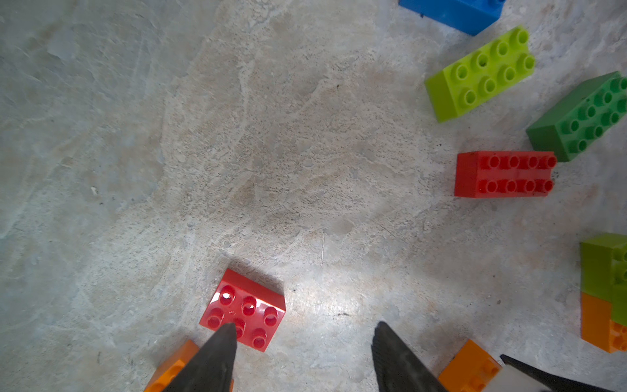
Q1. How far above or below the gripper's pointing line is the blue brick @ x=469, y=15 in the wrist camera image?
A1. That's 12.7 centimetres up, gripper frame.

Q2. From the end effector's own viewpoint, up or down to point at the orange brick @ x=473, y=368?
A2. Should be down.

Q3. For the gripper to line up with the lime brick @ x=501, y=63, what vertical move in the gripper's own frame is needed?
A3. 10.1 centimetres up.

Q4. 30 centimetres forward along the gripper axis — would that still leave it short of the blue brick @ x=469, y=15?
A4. no

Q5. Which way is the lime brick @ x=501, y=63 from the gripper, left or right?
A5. Going by the photo, right.

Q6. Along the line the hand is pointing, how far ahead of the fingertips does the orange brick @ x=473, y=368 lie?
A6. About 4.0 centimetres along the axis.

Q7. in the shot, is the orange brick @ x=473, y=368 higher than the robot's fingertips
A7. No.

